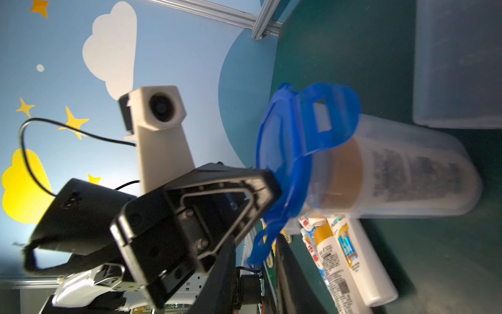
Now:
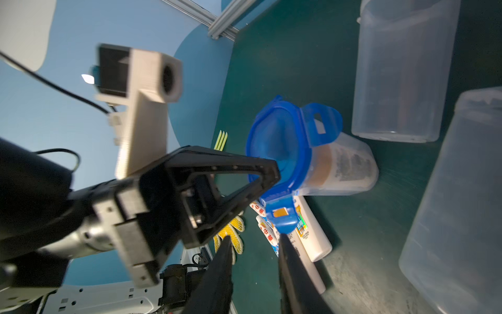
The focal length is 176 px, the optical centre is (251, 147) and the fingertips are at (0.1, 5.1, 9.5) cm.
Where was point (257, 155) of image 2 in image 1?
[265, 166]
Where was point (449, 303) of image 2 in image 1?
out of view
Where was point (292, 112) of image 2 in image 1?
[288, 103]
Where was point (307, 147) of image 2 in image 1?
[302, 154]
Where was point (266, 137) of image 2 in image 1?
[270, 142]
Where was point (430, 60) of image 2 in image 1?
out of view
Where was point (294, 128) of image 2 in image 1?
[289, 126]
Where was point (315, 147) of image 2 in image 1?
[316, 152]
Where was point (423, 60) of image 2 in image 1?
out of view
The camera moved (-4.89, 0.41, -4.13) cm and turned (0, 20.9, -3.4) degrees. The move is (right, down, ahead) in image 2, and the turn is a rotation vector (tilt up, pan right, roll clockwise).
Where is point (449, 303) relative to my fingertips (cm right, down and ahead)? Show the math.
Same point in image 1: out of view, so can't triangulate
Depth by eye ~ 11.7 cm
Right of the camera ~ 13.1 cm
Down from the camera ~ 9.7 cm
From the fingertips = (right, down, depth) - fingertips = (13.1, 9.7, 11.7) - (0.1, 5.1, 9.5) = (13.0, 4.6, 2.2) cm
Is that point where the fingertips would close? no
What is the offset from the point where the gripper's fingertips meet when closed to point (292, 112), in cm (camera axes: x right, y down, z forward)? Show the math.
Same point in image 1: (288, 103)
Lens distortion: small
Corrected for the turn = (288, 103) rotated by (0, -20.9, 3.4) degrees = (226, 104)
Shift in x = 226 - 292 = -66 px
Pixels from centre = 226 - 251 = -25 px
Depth = (focal length * move right - pixels from centre * move ahead) / shift = (176 * (-4.89) - (-25) * (-4.13)) / (-66) = (-860.64 - 103.25) / (-66) = -963.89 / (-66) = 14.6 cm
Right of the camera ~ 3.4 cm
Down from the camera ~ -2.7 cm
From the fingertips = (right, down, depth) - fingertips = (3.4, -2.7, 14.6) - (0.1, 5.1, 9.5) = (3.3, -7.8, 5.1) cm
Is that point where the fingertips would close? no
